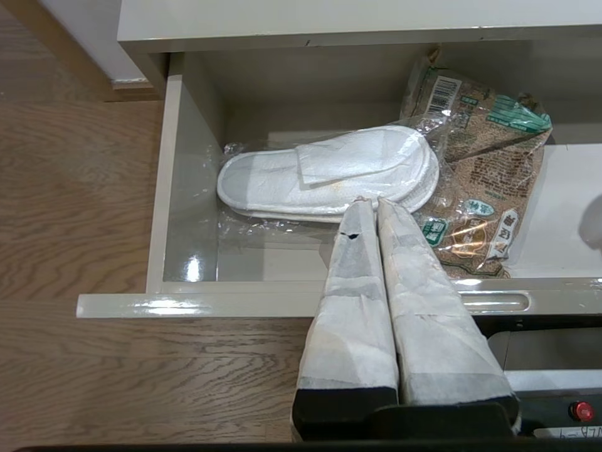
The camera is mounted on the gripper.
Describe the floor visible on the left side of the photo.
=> The floor is brown with a wood-grain look.
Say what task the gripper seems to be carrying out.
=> Handling items in a drawer
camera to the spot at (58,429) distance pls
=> Depth: 95.0 centimeters.
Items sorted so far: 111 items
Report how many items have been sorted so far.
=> So far, 111 items have been sorted.
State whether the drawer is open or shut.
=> Open
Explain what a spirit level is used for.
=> A spirit level is used to check whether a surface is perfectly horizontal or vertical.
